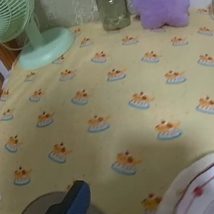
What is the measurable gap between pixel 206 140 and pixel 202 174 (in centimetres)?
8.8

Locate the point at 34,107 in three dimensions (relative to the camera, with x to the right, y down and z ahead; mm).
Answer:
(-153, -3, 422)

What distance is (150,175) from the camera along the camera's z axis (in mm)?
268

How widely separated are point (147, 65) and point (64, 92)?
175 mm

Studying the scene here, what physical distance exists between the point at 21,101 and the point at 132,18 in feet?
1.179

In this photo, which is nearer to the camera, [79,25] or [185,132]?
[185,132]

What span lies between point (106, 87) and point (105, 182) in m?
0.184

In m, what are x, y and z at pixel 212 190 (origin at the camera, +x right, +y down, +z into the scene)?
(0.114, 0.092, 0.196)

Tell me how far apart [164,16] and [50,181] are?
1.384ft

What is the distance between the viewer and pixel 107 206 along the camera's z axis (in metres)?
0.259

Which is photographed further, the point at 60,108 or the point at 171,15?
the point at 171,15

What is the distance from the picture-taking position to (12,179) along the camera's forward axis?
329mm

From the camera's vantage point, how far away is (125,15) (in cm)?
49.9

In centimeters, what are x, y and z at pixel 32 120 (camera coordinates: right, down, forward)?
(-15.1, 2.4, 40.1)

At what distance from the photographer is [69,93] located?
41.6 cm

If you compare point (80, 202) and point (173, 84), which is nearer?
point (80, 202)

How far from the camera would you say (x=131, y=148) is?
0.303 metres

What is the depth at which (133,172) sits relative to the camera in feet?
0.915

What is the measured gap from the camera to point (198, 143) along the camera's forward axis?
0.906ft

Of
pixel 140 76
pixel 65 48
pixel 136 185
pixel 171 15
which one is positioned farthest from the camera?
pixel 65 48

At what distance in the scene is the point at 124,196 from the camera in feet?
0.857

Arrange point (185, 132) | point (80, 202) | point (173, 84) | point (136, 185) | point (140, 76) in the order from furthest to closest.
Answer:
point (140, 76)
point (173, 84)
point (185, 132)
point (136, 185)
point (80, 202)

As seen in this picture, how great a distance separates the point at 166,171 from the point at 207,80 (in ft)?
0.613
